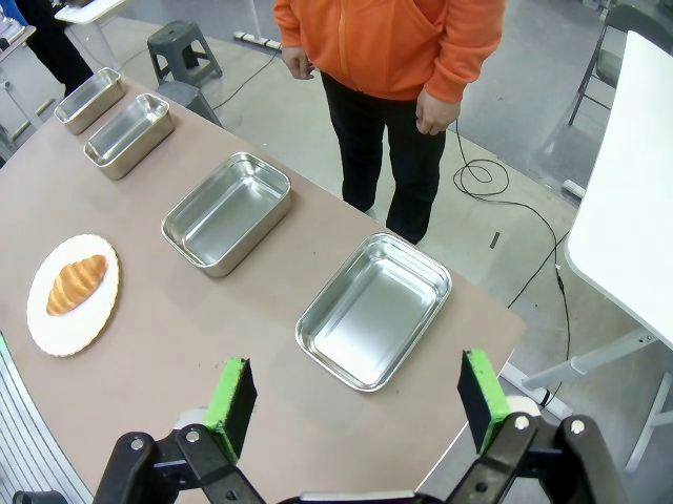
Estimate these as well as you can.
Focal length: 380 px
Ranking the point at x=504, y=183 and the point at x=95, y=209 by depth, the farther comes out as the point at x=504, y=183.
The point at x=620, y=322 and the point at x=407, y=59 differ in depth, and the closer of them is the point at x=407, y=59.
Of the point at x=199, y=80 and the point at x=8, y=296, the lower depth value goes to the point at x=8, y=296.
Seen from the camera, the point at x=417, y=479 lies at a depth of 39.9 cm.
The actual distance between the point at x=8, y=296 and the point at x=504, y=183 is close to 186.7 cm.
